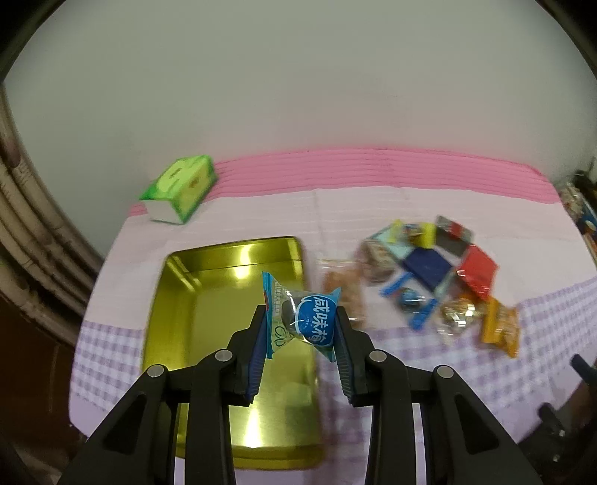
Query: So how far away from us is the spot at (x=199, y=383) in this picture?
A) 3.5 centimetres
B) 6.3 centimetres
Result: B
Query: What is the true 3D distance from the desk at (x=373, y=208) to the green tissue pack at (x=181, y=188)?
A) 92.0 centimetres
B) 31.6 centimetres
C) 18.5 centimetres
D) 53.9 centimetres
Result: B
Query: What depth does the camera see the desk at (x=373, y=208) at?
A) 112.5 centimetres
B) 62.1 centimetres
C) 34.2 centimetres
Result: C
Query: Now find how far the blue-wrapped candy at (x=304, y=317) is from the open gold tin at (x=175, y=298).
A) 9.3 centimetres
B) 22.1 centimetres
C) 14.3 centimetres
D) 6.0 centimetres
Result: B
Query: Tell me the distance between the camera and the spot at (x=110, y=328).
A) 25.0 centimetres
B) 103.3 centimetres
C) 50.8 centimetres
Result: A
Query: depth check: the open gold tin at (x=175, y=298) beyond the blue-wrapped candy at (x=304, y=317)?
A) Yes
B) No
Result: A
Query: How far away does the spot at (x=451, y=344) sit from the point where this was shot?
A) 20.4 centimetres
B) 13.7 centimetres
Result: A
